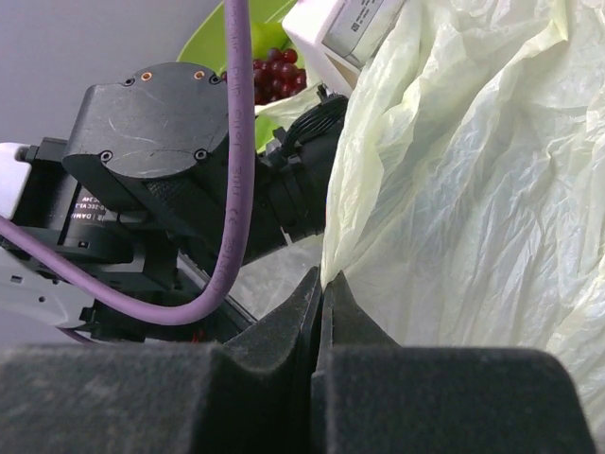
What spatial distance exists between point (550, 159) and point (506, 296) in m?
0.070

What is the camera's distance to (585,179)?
18.0 centimetres

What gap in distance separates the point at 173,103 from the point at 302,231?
0.101 meters

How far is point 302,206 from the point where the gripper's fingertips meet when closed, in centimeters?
7.9

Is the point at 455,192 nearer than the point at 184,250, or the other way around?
the point at 455,192

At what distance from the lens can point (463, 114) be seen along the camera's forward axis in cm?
19.3

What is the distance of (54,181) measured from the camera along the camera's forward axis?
0.233m

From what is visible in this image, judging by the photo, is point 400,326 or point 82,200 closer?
point 400,326

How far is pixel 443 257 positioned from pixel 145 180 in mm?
133

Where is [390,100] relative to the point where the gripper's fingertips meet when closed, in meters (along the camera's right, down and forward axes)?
(0.029, -0.071, 0.021)

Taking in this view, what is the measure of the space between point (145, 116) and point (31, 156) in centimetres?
10.9

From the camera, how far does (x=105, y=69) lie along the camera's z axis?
2.170 ft

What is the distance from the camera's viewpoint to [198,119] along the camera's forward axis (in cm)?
15.7

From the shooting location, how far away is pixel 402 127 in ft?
0.559

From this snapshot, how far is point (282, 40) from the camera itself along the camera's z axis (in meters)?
0.612

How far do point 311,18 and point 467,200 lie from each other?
11.0 cm

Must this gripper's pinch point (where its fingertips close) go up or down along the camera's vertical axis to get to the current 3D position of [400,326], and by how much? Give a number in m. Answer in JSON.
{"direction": "down", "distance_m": 0.028}

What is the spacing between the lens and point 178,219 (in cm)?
17.8

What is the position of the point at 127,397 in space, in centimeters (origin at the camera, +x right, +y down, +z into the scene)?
(-1.3, 1.3, 3.2)

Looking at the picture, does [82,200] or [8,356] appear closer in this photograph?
[8,356]

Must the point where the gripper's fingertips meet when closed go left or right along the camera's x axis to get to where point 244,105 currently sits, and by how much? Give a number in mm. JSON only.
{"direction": "left", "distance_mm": 30}

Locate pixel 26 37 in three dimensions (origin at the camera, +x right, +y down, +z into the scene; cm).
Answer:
(-37.8, -26.2, 59.8)

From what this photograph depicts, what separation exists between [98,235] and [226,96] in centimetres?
10.2

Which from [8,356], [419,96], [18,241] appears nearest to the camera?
[8,356]

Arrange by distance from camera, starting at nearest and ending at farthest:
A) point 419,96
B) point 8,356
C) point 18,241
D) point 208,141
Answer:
1. point 8,356
2. point 208,141
3. point 419,96
4. point 18,241

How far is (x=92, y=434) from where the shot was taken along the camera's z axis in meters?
0.031

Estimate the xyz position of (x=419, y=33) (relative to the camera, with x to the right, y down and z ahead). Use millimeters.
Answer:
(53, -88, 181)
